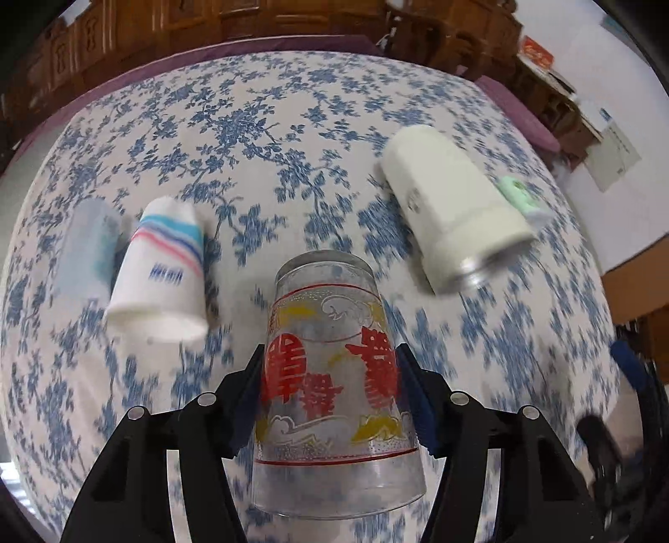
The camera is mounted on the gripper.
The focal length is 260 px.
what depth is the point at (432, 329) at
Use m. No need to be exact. about 0.19m
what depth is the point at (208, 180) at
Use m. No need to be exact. about 0.21m
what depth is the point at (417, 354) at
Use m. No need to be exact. about 0.18m
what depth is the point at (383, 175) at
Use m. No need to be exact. about 0.24m
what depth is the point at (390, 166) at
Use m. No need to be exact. about 0.20m
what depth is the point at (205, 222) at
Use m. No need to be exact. about 0.19m
